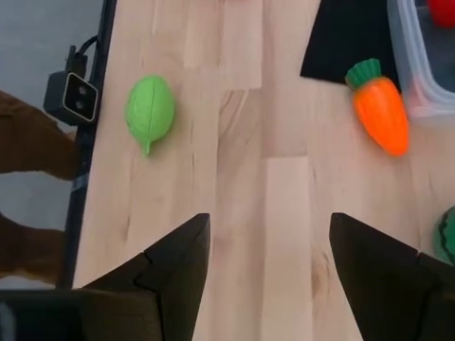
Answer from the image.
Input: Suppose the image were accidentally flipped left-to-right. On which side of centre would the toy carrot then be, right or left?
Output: Left
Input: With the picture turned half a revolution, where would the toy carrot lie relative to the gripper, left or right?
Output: Left
